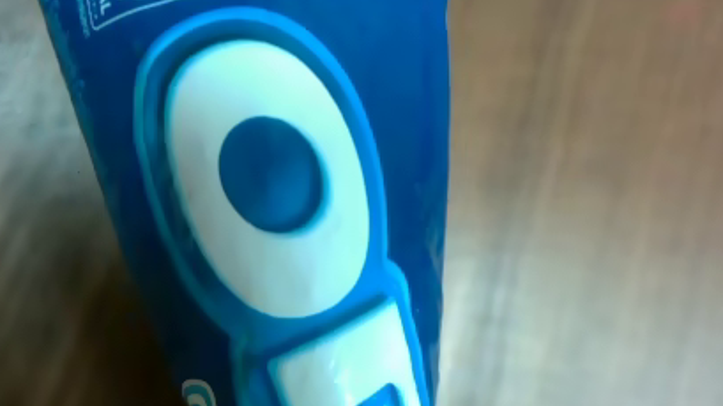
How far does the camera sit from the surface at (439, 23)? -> 7.0 cm
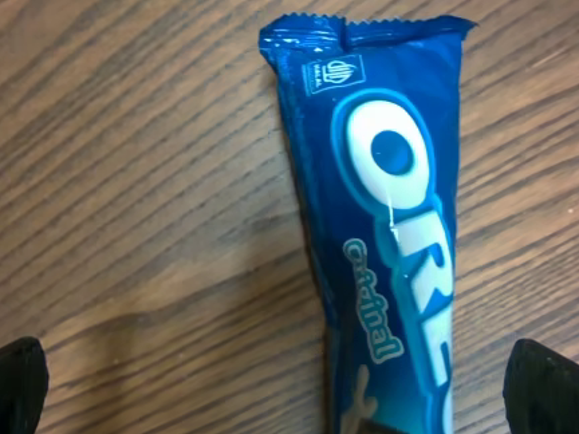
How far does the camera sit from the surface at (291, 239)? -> 15.1 cm
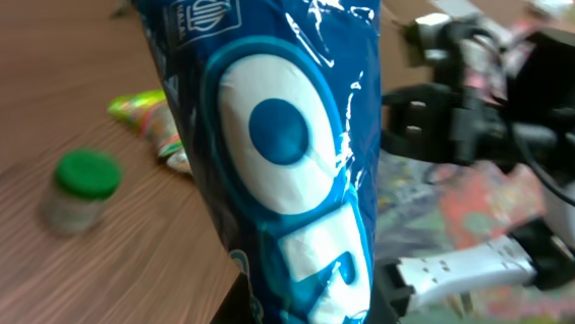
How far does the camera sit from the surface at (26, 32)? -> 63.0 cm
